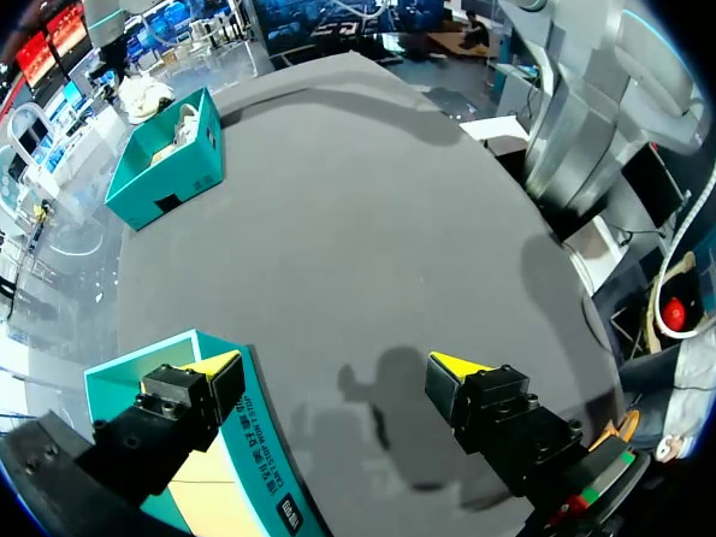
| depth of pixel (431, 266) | 40 cm |
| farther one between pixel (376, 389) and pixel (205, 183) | pixel (205, 183) |
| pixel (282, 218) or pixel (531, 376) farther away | pixel (282, 218) |
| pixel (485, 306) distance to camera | 37 cm |
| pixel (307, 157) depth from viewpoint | 53 cm |
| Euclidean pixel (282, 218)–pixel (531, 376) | 52 cm |
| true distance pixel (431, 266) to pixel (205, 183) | 52 cm |
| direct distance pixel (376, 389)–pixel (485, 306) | 21 cm |
